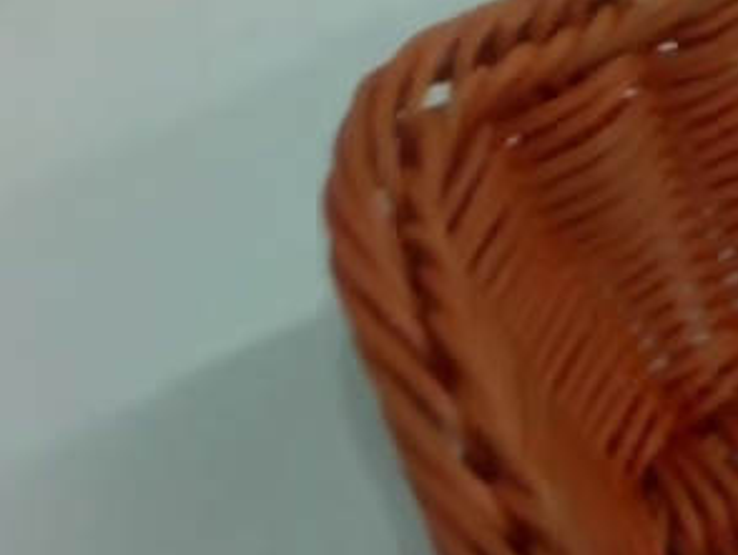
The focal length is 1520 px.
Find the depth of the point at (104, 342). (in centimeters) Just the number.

43.3

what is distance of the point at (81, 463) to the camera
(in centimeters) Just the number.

41.6

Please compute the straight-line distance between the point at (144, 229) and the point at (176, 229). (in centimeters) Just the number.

1.0

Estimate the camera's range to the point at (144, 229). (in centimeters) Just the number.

45.0

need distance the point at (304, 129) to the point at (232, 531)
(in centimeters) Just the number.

12.5

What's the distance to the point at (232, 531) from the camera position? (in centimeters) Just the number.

39.7

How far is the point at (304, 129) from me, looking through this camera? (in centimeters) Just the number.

45.5

